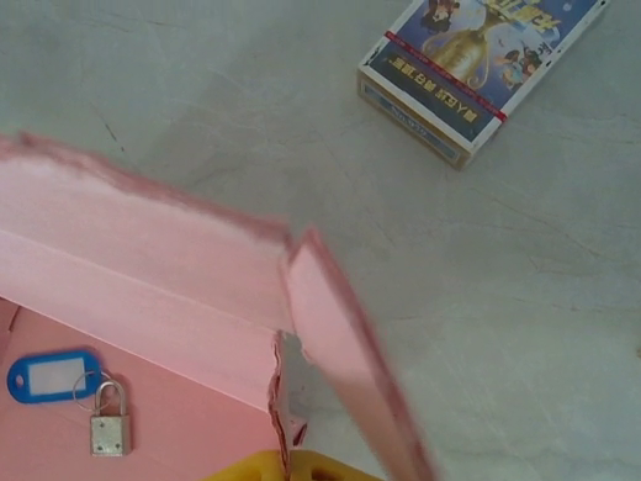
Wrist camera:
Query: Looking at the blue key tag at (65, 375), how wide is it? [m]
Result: about 0.022 metres
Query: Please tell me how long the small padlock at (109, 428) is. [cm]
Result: about 3.3 centimetres
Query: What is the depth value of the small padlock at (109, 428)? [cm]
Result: about 21.2 centimetres
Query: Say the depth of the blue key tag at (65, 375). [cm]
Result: about 22.2 centimetres
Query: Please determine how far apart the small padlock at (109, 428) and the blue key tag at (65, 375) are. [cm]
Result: about 3.3 centimetres
